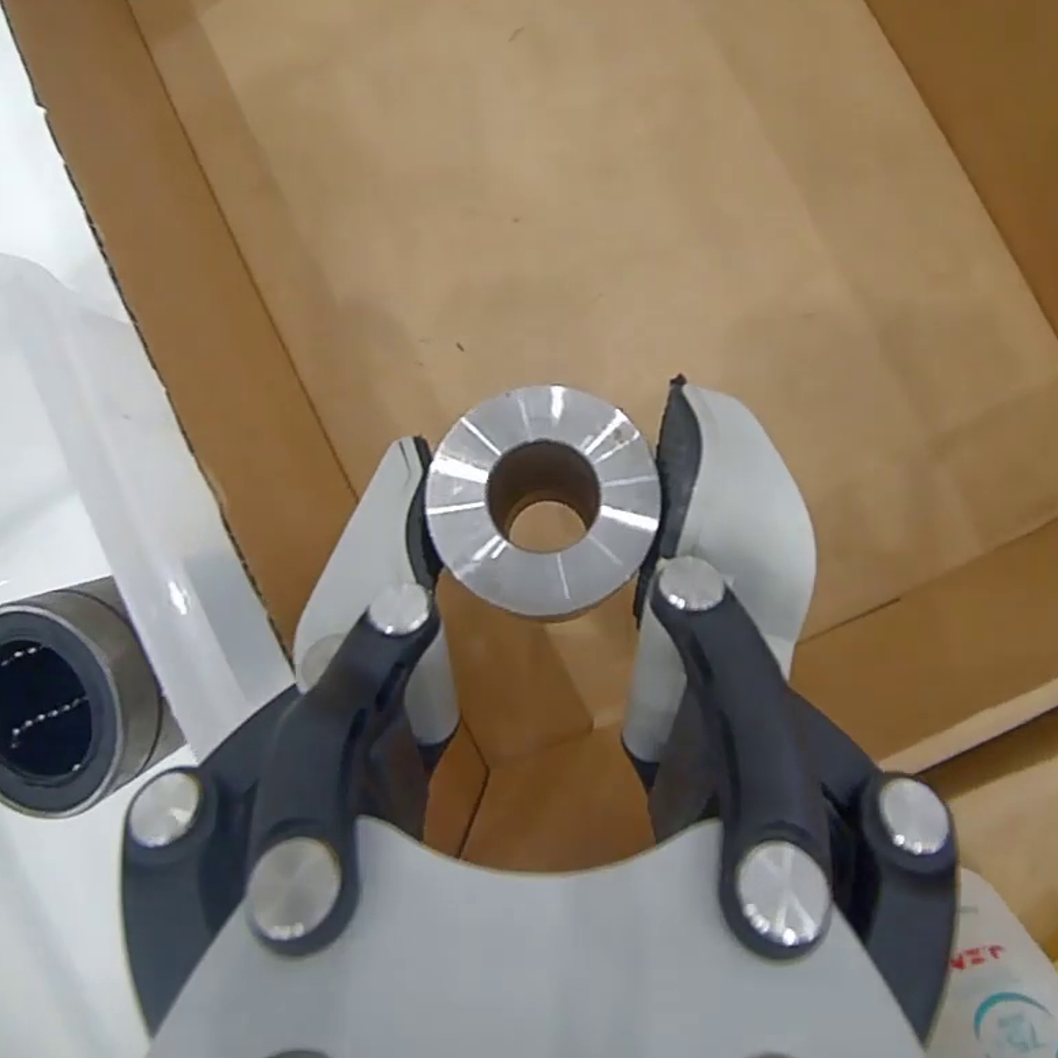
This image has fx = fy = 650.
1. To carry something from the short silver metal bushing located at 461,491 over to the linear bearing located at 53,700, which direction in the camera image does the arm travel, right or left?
left
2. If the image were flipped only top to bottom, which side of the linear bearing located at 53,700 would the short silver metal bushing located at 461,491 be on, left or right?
right
